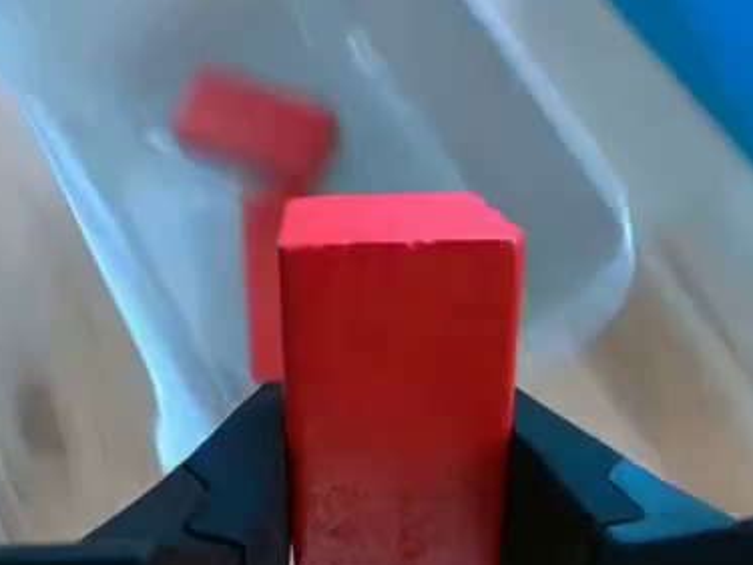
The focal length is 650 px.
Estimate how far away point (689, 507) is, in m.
0.064
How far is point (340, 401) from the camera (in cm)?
8.1
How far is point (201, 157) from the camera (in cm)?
26.9
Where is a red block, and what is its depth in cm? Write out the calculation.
Pixel: (398, 262)
Edges: (288, 418), (510, 412)
Apparent size = √((510 − 288)² + (418 − 412)²) = 222 px
Physical size ≈ 2.8 cm
Distance from the camera = focal length × physical size / apparent size = 650 × 2.8 / 222 = 8.2 cm
